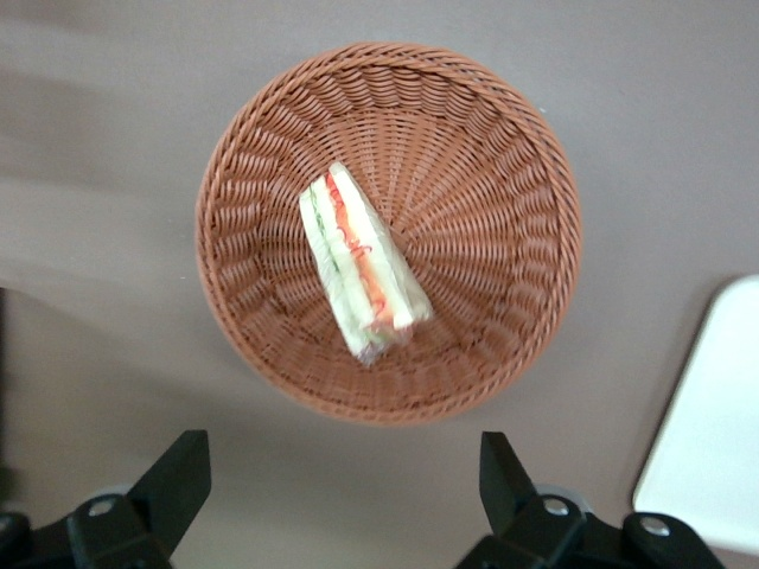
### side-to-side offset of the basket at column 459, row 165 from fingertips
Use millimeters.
76 mm to the right

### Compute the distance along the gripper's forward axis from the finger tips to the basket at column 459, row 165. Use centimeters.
23.0 cm

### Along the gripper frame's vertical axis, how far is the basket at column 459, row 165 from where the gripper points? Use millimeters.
117 mm up

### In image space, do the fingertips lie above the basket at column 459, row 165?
no

